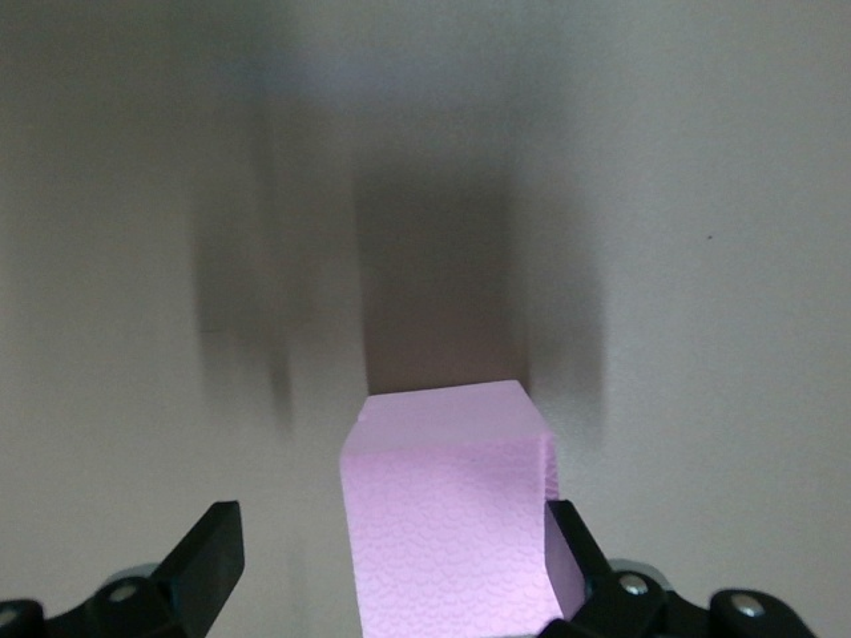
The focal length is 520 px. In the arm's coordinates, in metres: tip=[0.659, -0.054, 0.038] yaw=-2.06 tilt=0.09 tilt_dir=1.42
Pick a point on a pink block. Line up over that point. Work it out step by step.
Pink block: at (447, 468)
Going straight down, the gripper lands at: (394, 508)
Gap right in the picture ≈ 0.018 m
Gap up in the picture ≈ 0.021 m
Picture right, in the arm's axes = (cos(yaw), sin(yaw)) = (cos(-2.06), sin(-2.06)) = (-0.470, -0.883)
Picture up, in the arm's axes = (-sin(yaw), cos(yaw)) = (0.883, -0.470)
Move = gap right * picture right + gap up * picture up = 0.018 * (-0.470, -0.883) + 0.021 * (0.883, -0.470) = (0.010, -0.026) m
Target = tip + move = (0.659, -0.054) + (0.010, -0.026) = (0.669, -0.080) m
Length of the move = sqrt(0.010^2 + (-0.026)^2) = 0.028 m
Already lined up (within 0.02 m)? 0.028 >= 0.02, so no
